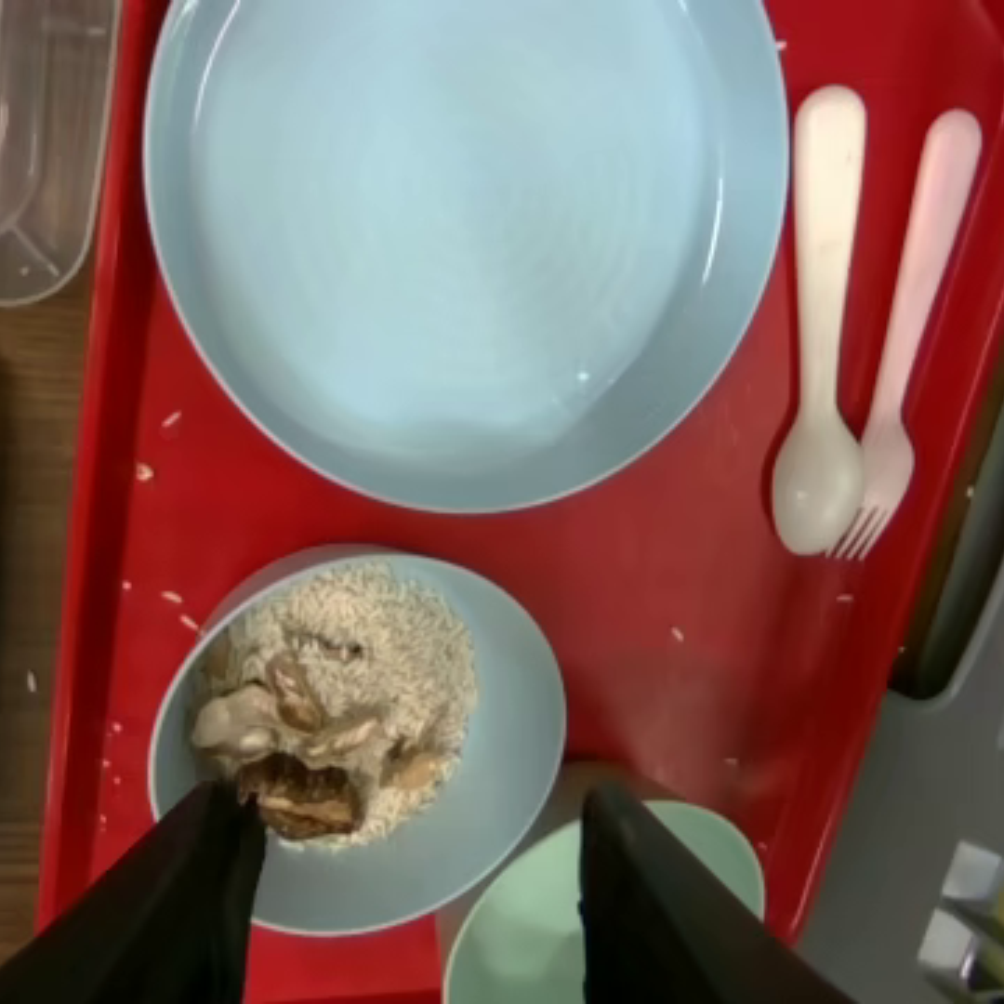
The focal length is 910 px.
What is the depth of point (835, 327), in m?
0.306
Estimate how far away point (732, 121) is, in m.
0.269
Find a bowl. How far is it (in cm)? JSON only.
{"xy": [464, 179], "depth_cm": 26.1}
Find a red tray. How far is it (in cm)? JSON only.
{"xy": [645, 567], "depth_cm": 31.8}
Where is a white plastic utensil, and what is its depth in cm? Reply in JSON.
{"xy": [955, 138], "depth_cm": 29.7}
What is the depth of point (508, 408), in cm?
28.4
